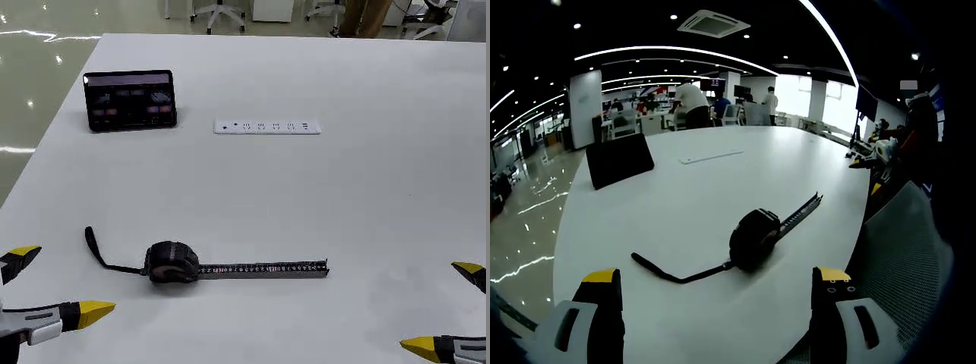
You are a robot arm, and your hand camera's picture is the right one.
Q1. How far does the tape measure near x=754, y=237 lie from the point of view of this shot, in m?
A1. 0.213 m.

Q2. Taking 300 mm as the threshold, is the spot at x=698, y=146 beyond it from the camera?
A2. yes

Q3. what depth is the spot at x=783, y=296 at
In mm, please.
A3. I'd estimate 195 mm.

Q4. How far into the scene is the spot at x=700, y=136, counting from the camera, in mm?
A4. Roughly 944 mm from the viewpoint.

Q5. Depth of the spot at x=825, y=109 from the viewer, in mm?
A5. Around 4083 mm.

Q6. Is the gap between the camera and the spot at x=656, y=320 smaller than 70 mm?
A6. no

